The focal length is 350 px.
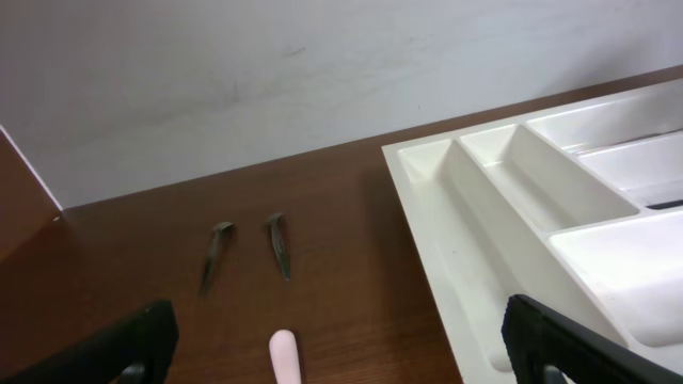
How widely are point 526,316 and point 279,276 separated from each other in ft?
1.00

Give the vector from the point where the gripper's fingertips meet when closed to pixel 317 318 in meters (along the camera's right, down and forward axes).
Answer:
(-0.021, 0.077, 0.211)

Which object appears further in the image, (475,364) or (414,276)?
(414,276)

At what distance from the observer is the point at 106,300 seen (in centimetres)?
39.5

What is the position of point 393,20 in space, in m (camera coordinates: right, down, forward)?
(0.078, -0.266, 0.533)

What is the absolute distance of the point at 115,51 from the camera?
532 mm

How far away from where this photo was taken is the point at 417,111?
60.6cm

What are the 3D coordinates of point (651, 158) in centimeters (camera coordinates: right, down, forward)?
(30.9, -3.5, 34.3)

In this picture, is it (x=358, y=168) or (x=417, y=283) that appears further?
(x=358, y=168)

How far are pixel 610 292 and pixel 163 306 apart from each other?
308mm

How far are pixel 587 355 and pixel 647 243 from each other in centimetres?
26.8

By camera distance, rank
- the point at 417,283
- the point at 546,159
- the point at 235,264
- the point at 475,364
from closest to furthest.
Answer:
the point at 475,364
the point at 417,283
the point at 546,159
the point at 235,264

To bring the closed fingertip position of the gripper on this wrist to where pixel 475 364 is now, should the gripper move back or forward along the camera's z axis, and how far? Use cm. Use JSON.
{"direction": "forward", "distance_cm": 9.7}

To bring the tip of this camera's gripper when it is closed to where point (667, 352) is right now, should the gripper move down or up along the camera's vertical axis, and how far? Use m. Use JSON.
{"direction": "down", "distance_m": 0.051}

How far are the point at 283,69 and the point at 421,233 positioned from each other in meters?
0.39

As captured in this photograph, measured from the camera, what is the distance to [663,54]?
580 mm

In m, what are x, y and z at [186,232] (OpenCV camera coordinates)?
(-0.219, 0.055, 0.483)

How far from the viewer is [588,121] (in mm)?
428

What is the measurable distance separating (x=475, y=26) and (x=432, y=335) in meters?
0.48

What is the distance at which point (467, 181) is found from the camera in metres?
0.40

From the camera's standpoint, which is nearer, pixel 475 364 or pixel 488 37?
pixel 475 364

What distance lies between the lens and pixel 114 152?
60.7 centimetres

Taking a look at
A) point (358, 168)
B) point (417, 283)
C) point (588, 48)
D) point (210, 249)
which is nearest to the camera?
point (417, 283)

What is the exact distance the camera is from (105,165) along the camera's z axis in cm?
61.8

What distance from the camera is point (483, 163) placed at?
44.4 centimetres

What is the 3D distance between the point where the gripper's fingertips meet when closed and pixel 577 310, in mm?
198

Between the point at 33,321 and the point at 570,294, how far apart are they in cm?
53.4
